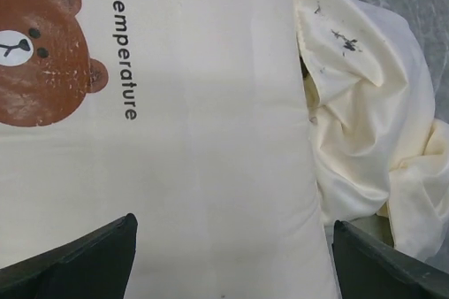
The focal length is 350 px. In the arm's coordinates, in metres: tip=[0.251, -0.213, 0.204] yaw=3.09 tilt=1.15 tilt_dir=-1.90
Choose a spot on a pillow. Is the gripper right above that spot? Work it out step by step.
Pillow: at (177, 129)
Spot straight below the gripper: (159, 235)
Error right in the image ≈ 0.007 m
Error up in the image ≈ 0.077 m
Image right, in the arm's axes = (cos(yaw), sin(yaw)) = (cos(3.09), sin(3.09)) = (-0.999, 0.052)
Image up, in the arm's axes = (-sin(yaw), cos(yaw)) = (-0.052, -0.999)
Move = error right × image right + error up × image up = 0.007 × (-0.999, 0.052) + 0.077 × (-0.052, -0.999) = (-0.011, -0.077) m
Target = tip + move = (0.251, -0.213) + (-0.011, -0.077) = (0.240, -0.290) m
Distance to move = √((-0.011)² + (-0.077)²) = 0.078 m
Lined up (within 0.02 m)? 0.078 ≥ 0.02, so no
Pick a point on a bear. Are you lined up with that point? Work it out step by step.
Bear: at (32, 72)
Spot straight below the gripper: (159, 235)
Error right in the image ≈ -0.087 m
Error up in the image ≈ 0.097 m
Image right, in the arm's axes = (cos(yaw), sin(yaw)) = (cos(3.09), sin(3.09)) = (-0.999, 0.052)
Image up, in the arm's axes = (-sin(yaw), cos(yaw)) = (-0.052, -0.999)
Move = error right × image right + error up × image up = -0.087 × (-0.999, 0.052) + 0.097 × (-0.052, -0.999) = (0.082, -0.101) m
Target = tip + move = (0.251, -0.213) + (0.082, -0.101) = (0.333, -0.314) m
Distance to move = √(0.082² + (-0.101)²) = 0.130 m
Lined up (within 0.02 m)? 0.130 ≥ 0.02, so no
